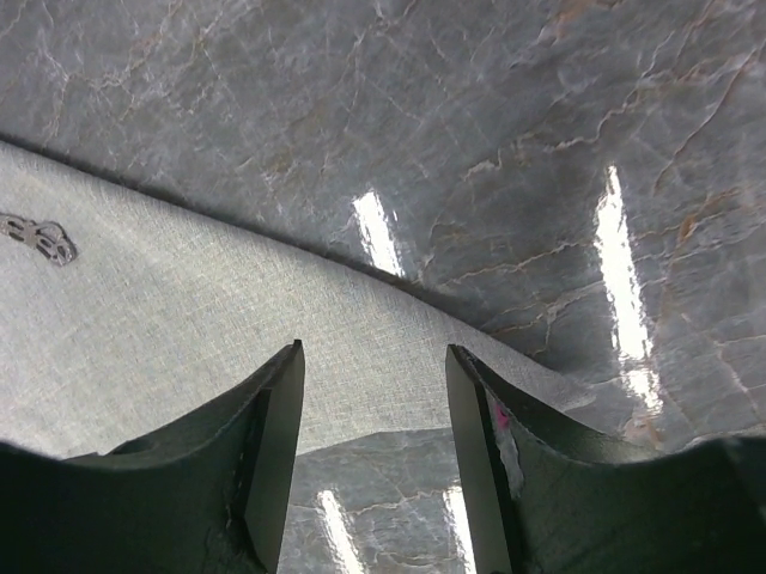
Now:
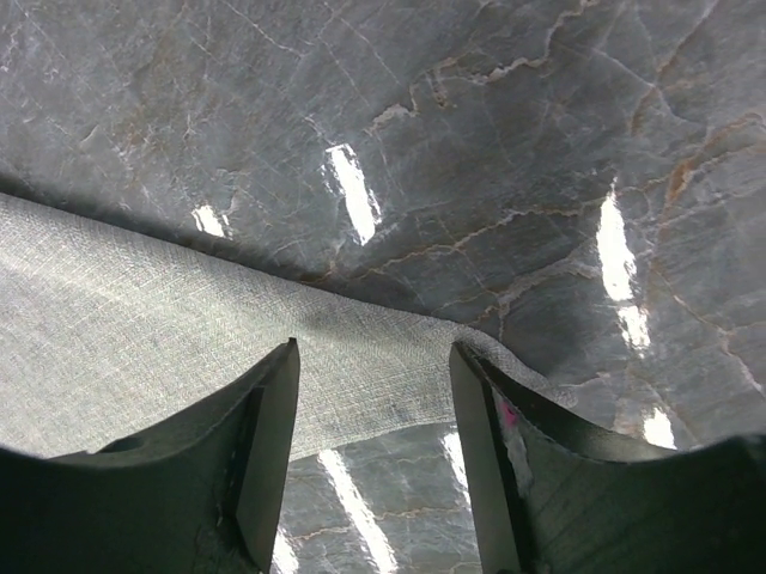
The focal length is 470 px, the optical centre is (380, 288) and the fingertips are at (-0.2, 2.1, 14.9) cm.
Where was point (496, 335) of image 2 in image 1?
[541, 337]
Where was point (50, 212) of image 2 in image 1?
[201, 217]
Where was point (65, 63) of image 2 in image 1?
[239, 111]
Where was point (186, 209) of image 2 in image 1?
[309, 223]
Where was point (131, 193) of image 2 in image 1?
[267, 208]
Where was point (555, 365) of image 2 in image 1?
[587, 364]
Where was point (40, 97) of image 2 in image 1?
[212, 133]
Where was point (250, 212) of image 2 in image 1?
[362, 229]
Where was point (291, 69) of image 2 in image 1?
[412, 130]
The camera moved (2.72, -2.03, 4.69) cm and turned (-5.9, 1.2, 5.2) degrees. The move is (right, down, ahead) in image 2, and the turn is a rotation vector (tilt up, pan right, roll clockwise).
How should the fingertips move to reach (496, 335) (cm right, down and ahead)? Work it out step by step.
In image 1: (541, 337)
Lens distortion: small
Without the rotation = (541, 337) rotated by (5.9, -1.2, -5.2) degrees = (531, 274)
Disparity in y = 274 - 335 = -61 px
Pixels from centre = 274 - 288 = -14 px
Depth = (focal length * move down - pixels from centre * move ahead) / disparity = (470 * (-2.03) - (-14) * 4.69) / (-61) = (-954.1 - (-65.66)) / (-61) = -888.44 / (-61) = 14.6 cm
Right of the camera = (x - centre x) * depth / focal length = (496 - 380) * 14.6 / 470 = 3.6 cm
Down from the camera = (y - centre y) * depth / focal length = (335 - 288) * 14.6 / 470 = 1.5 cm
Offset = (right, down, depth) - fingertips = (3.6, 1.5, 14.6) - (-0.2, 2.1, 14.9) = (3.8, -0.6, -0.3) cm
Would closing now pinch that exact spot? maybe
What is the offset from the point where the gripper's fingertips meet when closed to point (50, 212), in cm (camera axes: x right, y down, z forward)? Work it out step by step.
In image 1: (201, 217)
Lens distortion: small
Without the rotation = (201, 217) rotated by (5.9, -1.2, -5.2) degrees = (178, 183)
Disparity in x = 178 - 50 = 128 px
Pixels from centre = 178 - 380 = -202 px
Depth = (focal length * move right - pixels from centre * move ahead) / disparity = (470 * 2.72 - (-202) * 4.69) / 128 = (1278.4 - (-947.38)) / 128 = 2225.78 / 128 = 17.4 cm
Right of the camera: about -12.4 cm
Down from the camera: about -2.9 cm
Offset = (right, down, depth) - fingertips = (-12.4, -2.9, 17.4) - (-0.2, 2.1, 14.9) = (-12.2, -5.0, 2.5) cm
Would closing now pinch that exact spot? no
